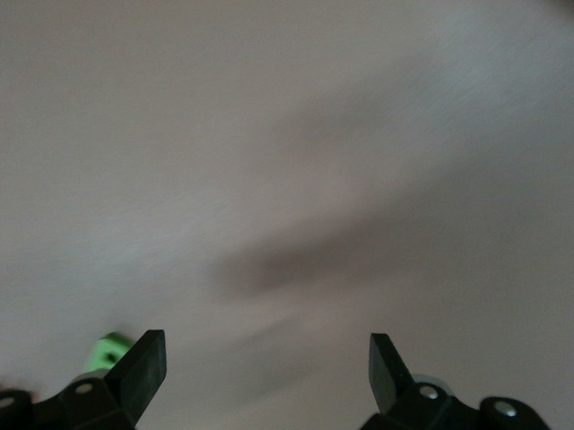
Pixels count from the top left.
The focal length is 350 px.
Q: What's the spatial distance between the surface at 194,359 and the surface at 174,382?
A: The vector from the surface at 194,359 to the surface at 174,382 has a length of 2 cm.
Q: Say the depth of the surface at 445,252.
A: The distance between the lens and the surface at 445,252 is 21 cm.
Q: What is the depth value of the surface at 387,240?
A: Along the camera's viewing axis, the surface at 387,240 is 21 cm out.
Q: the depth at the surface at 260,365?
A: The camera depth at the surface at 260,365 is 22 cm.
